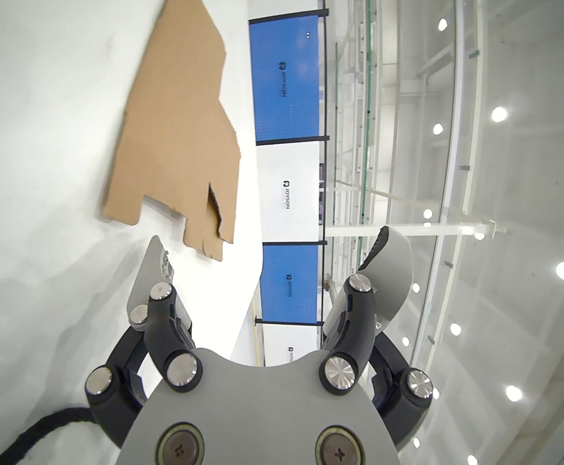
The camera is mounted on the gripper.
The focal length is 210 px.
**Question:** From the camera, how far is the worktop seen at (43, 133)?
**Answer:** I'd say 8 cm.

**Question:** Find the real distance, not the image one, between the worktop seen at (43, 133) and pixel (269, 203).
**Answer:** About 308 cm.

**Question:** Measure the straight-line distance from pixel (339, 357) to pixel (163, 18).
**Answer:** Best guess: 24 cm.

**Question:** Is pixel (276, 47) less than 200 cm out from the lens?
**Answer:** No

